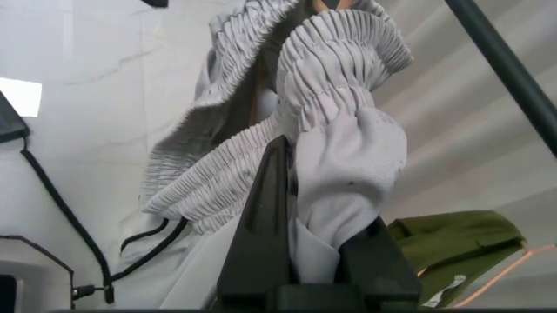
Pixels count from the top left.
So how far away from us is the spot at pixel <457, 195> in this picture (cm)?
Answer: I'd estimate 95.1cm.
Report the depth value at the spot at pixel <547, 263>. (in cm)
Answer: 75.3cm.
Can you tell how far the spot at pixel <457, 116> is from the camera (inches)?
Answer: I'd say 38.2in.
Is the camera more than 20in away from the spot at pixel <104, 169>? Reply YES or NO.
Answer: YES
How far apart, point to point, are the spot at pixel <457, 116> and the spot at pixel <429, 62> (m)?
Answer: About 0.242m apart.
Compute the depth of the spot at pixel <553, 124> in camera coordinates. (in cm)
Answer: Estimated at 41.7cm.
